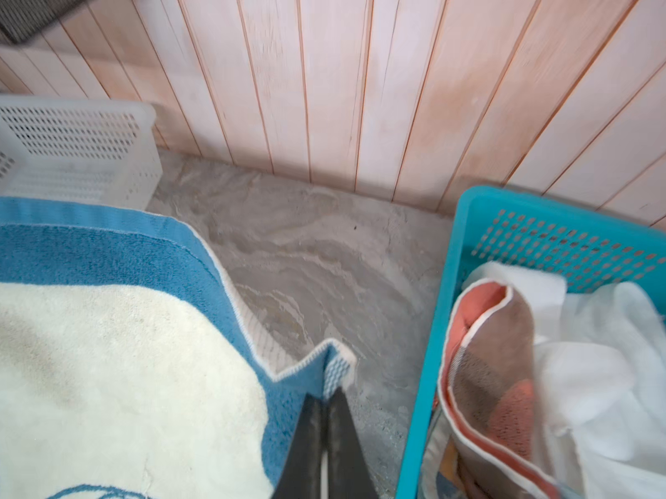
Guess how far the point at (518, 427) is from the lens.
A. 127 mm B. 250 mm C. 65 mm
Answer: B. 250 mm
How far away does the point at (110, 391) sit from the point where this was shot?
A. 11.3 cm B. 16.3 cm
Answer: B. 16.3 cm
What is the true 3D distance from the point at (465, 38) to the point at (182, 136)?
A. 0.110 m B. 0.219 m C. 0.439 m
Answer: C. 0.439 m
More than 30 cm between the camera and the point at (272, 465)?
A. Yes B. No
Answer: B. No
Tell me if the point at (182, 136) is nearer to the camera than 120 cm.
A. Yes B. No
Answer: A. Yes
